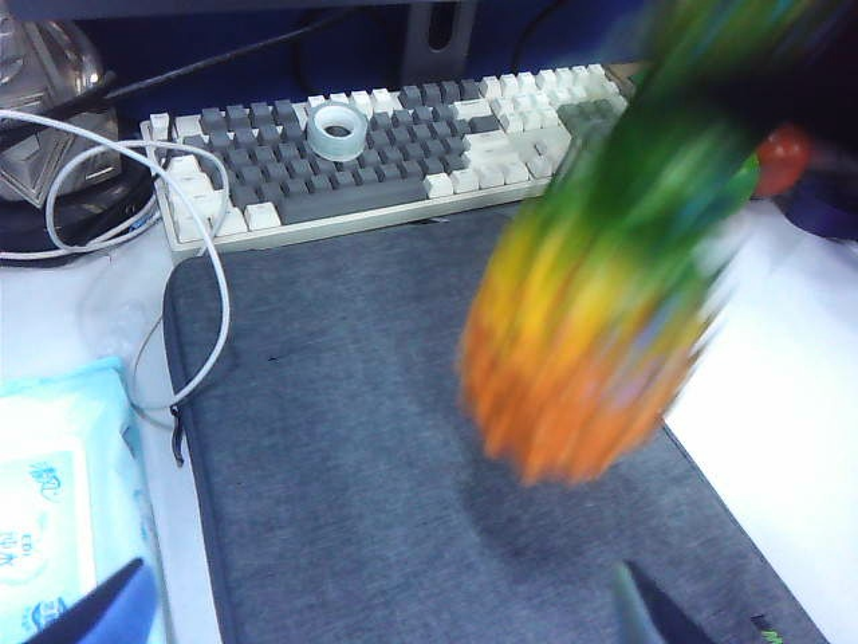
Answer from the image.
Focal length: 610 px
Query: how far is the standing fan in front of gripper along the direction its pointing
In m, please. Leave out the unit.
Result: standing fan not found
Query: bag visible?
Result: yep
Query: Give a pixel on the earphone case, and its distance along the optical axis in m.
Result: not in this picture
